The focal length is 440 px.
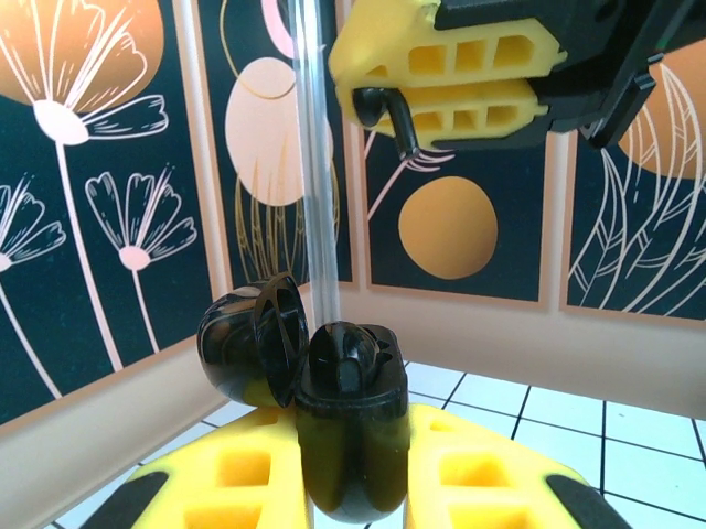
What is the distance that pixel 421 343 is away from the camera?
835 mm

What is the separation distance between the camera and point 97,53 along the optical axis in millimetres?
493

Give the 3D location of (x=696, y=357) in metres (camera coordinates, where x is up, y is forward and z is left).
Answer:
(-0.129, 0.613, -0.491)

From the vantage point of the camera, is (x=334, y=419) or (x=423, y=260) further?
(x=423, y=260)

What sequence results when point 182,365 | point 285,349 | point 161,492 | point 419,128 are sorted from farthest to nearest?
point 182,365 → point 419,128 → point 285,349 → point 161,492

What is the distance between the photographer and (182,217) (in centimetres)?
61.3

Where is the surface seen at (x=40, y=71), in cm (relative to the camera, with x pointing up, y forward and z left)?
(20.3, 44.6, 32.1)

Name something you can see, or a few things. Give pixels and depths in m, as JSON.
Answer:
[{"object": "black earbud", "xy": [403, 123], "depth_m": 0.130}, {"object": "black charging case", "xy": [351, 435], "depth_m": 0.069}]

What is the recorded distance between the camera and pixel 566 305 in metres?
0.687

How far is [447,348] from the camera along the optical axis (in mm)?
810

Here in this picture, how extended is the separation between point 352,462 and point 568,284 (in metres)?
0.697

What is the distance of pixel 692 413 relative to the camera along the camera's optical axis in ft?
2.070

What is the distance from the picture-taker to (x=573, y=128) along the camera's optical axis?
5.71 inches

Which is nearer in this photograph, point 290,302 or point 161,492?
point 161,492

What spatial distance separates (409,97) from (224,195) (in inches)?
22.99

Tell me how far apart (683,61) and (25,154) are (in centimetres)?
77.3

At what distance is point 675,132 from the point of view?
567mm

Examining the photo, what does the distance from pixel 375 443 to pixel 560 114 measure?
0.122 metres
